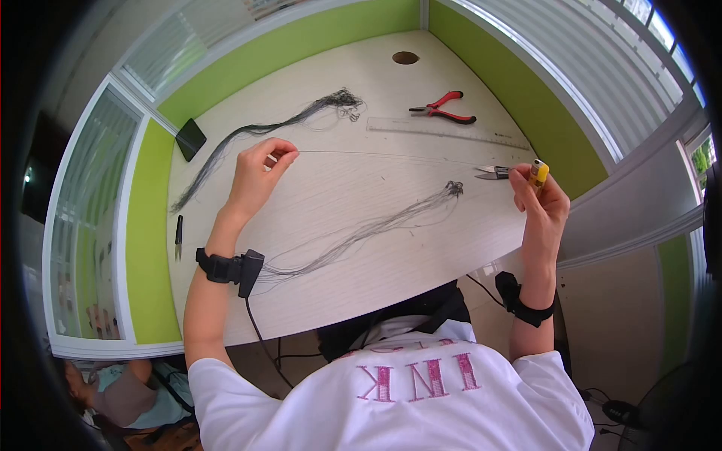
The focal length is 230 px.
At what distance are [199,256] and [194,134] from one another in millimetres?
405

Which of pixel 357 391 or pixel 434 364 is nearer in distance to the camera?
pixel 357 391

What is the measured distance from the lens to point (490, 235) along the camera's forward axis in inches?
12.50

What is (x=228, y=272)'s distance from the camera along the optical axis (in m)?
0.26

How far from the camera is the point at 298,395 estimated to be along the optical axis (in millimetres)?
191

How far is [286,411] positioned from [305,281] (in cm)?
19.3

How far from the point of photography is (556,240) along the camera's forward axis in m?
0.19

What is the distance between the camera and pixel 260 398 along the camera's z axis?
0.600ft

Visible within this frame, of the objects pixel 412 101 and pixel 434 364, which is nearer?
pixel 434 364

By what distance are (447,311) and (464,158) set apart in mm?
324

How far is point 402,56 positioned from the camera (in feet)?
1.43

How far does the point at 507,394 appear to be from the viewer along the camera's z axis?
149 millimetres

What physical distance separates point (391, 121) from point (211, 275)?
376 mm

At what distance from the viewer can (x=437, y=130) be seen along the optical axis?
14.56 inches

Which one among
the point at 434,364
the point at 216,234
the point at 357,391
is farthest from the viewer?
the point at 216,234

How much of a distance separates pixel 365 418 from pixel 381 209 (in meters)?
0.27

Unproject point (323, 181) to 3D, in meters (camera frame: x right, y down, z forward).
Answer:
(-0.078, -0.064, 0.363)

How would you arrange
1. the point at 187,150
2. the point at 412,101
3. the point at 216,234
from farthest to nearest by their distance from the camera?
the point at 187,150
the point at 412,101
the point at 216,234

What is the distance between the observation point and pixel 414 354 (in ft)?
0.79

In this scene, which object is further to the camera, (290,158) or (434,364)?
(290,158)

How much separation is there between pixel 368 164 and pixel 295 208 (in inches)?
5.40

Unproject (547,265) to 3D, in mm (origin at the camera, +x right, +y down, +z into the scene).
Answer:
(197, 49, 200)

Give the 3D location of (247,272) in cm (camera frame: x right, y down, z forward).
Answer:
(-17.7, 7.2, 29.0)
